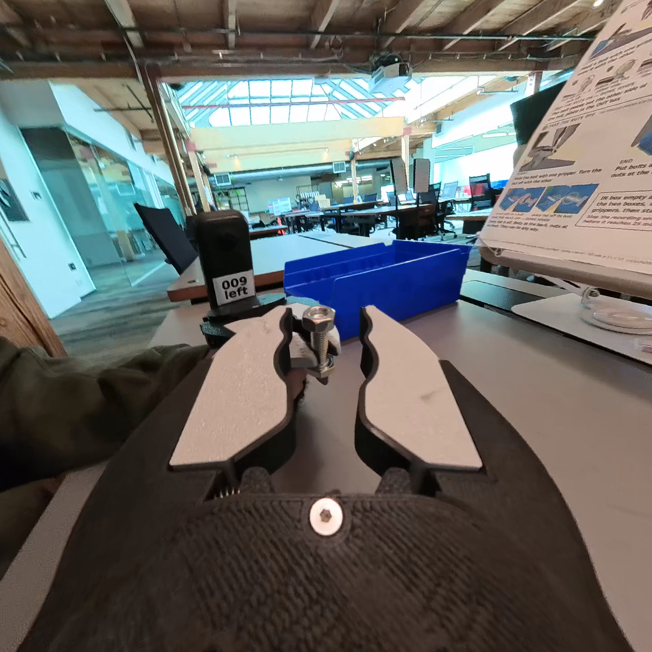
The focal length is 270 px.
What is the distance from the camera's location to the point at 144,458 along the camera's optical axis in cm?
6.3

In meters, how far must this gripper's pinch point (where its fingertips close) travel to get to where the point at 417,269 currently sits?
0.331

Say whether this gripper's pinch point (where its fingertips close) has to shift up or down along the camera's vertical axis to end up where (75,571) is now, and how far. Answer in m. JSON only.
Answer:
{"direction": "down", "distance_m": 0.049}

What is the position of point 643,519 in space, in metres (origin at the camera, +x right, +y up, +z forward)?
(0.194, -0.118, 0.167)

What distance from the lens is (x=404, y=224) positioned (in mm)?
3372

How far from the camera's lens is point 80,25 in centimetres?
339.6

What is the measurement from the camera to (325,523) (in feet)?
0.175

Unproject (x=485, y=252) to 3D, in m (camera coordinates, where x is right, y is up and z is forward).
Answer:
(0.251, 0.116, 0.430)

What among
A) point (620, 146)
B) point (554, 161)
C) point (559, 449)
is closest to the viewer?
point (559, 449)

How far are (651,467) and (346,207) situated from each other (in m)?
4.711

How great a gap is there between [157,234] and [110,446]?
1062 millimetres

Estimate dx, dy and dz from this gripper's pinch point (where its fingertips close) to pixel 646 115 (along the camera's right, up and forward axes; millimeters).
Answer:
(336, 213, 142)

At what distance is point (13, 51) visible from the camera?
10.931 feet

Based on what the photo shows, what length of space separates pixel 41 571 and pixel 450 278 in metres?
0.559

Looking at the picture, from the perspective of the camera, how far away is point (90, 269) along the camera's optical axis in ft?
15.234

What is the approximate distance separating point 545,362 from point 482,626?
14.42 inches

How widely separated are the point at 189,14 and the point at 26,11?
5.751ft

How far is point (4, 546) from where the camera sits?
0.201 m

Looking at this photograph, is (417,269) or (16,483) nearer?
(16,483)

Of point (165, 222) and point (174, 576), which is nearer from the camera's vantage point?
point (174, 576)

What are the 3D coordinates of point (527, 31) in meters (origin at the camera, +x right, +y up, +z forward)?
(3.204, 4.689, 4.349)

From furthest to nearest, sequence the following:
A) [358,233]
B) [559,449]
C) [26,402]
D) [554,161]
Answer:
[358,233], [554,161], [26,402], [559,449]

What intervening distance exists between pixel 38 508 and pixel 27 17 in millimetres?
5774

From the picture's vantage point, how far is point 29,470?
0.827ft

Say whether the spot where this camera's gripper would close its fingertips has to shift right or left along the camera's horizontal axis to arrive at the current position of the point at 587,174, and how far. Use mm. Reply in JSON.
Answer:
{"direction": "right", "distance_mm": 307}

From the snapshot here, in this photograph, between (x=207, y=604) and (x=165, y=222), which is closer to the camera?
(x=207, y=604)

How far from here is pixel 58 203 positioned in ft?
13.670
